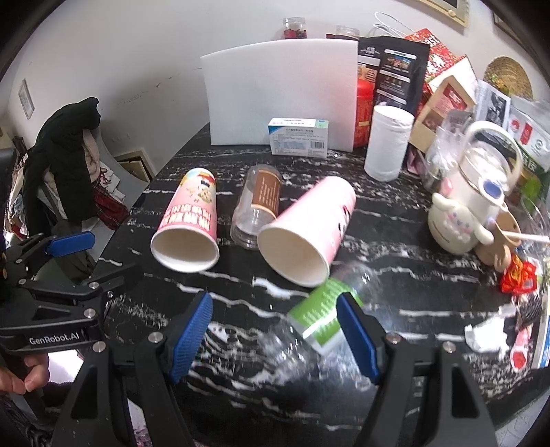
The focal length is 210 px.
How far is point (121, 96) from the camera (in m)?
0.597
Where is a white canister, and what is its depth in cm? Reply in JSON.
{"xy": [392, 123], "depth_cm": 26.2}
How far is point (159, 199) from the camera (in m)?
0.399
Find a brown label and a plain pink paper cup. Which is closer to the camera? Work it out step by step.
Brown label: at (268, 183), depth ~ 29.2 cm
Plain pink paper cup: at (298, 244), depth ~ 20.7 cm
Comparison: 20.7 < 29.2
Answer: plain pink paper cup
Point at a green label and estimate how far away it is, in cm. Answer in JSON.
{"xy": [316, 312], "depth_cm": 17.6}
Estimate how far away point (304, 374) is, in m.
0.192
